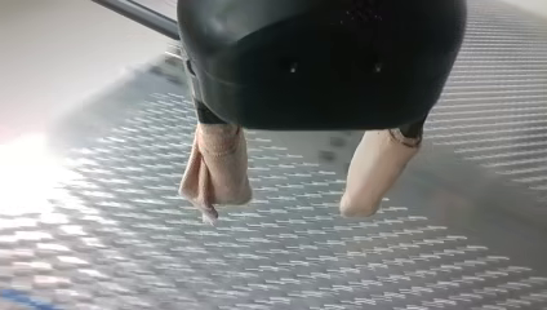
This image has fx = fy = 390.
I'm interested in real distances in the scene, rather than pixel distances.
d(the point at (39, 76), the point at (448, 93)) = 55 centimeters
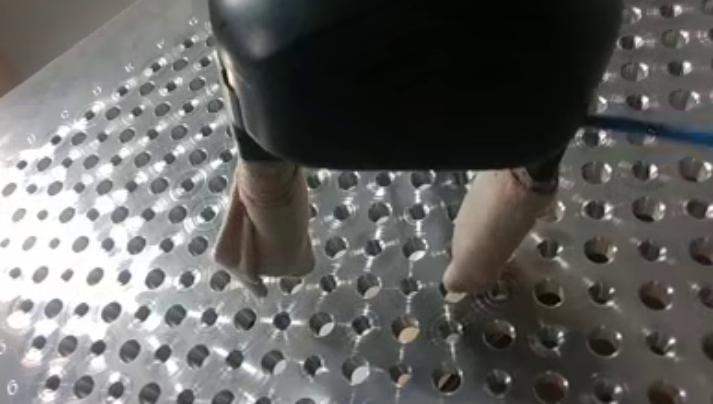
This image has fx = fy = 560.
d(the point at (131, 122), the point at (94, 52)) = 7 centimeters
